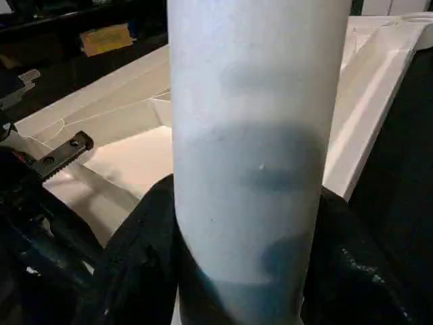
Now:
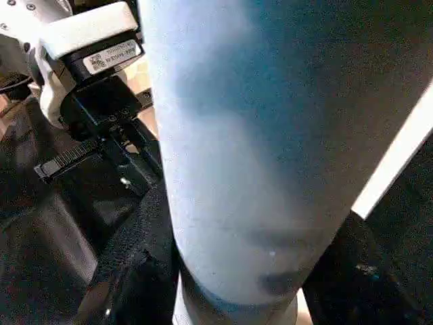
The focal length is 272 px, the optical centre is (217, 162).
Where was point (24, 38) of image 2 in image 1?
out of view
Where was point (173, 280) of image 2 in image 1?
on the gripper
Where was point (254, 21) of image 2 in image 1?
out of view
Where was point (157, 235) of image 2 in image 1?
on the gripper
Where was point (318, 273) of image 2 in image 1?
on the gripper
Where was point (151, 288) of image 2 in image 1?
on the gripper
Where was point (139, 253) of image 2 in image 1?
on the gripper
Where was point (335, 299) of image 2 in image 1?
on the gripper
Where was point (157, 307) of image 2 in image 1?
on the gripper
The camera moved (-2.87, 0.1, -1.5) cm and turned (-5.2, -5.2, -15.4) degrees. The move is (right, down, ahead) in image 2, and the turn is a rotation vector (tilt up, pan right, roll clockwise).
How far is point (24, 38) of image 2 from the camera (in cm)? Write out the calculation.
Same point in image 1: out of view, so can't triangulate
Estimated depth ≈ 18.1 cm
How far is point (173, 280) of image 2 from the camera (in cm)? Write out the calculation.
Same point in image 1: it moves with the camera, so can't triangulate
Estimated depth ≈ 7.4 cm
